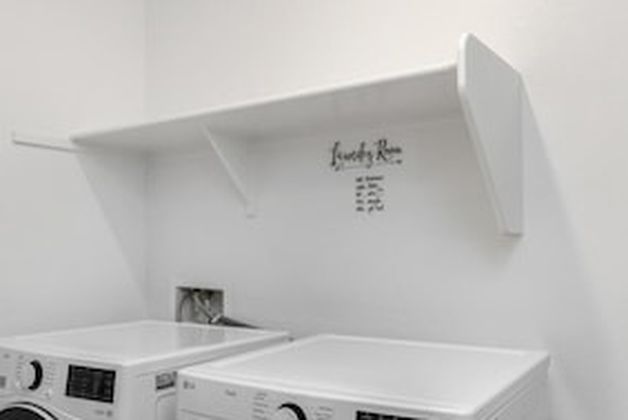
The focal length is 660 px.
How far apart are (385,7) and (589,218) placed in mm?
843

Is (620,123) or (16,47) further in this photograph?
(16,47)

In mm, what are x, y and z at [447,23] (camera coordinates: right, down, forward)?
(365, -507, 1863)

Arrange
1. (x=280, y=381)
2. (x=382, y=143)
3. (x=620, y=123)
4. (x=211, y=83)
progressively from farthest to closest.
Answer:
1. (x=211, y=83)
2. (x=382, y=143)
3. (x=620, y=123)
4. (x=280, y=381)

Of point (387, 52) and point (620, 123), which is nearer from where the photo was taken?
point (620, 123)

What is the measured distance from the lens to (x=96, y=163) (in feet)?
7.65

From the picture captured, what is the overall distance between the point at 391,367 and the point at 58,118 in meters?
1.44

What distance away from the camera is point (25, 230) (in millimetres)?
2076

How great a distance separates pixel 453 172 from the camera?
71.6 inches

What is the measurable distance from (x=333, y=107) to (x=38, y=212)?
1.04m

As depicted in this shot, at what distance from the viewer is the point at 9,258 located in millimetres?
2022

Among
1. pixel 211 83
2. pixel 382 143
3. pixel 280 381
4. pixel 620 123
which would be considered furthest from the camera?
pixel 211 83

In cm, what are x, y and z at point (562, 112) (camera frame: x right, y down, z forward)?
(62, -24, 169)

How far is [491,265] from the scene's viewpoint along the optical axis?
175 centimetres

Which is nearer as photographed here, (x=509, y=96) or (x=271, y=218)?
(x=509, y=96)

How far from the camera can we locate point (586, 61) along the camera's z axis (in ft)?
5.45

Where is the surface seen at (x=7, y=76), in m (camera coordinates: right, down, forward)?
(-0.96, -0.41, 2.08)

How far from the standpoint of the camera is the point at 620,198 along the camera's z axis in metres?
1.60

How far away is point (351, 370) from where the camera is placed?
4.68ft

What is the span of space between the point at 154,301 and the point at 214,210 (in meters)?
0.46

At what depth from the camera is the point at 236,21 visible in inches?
90.7

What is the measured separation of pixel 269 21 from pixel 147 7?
2.07 feet

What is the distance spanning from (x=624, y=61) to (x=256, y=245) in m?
1.20
